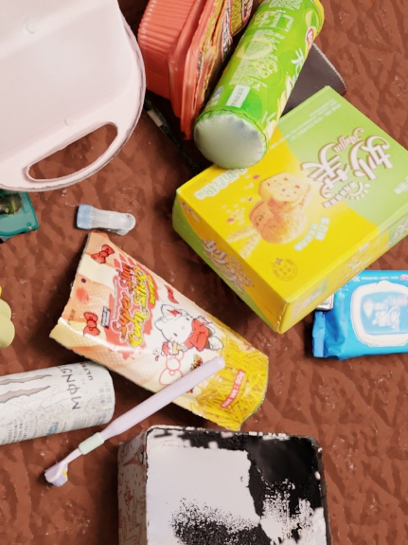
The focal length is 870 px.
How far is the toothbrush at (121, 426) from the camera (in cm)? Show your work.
Opposite edges: (46, 482), (219, 356)
Actual size parallel to the image plane ≈ 18.9 cm
Size in the image = √((219 − 46)² + (482 − 356)²) = 214 px
Distance from the camera = focal length × actual size / size in the image = 870 × 18.9 / 214 = 76.8 cm
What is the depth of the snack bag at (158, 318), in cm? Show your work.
Opposite edges: (70, 285), (267, 386)
Actual size parallel to the image plane ≈ 20.6 cm
Size in the image = √((267 − 70)² + (386 − 285)²) = 221 px
Distance from the camera = focal length × actual size / size in the image = 870 × 20.6 / 221 = 81.1 cm
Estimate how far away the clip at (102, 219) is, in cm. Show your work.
Opposite edges: (75, 215), (135, 225)
Actual size parallel to the image plane ≈ 5.9 cm
Size in the image = √((135 − 75)² + (225 − 215)²) = 61 px
Distance from the camera = focal length × actual size / size in the image = 870 × 5.9 / 61 = 84.1 cm
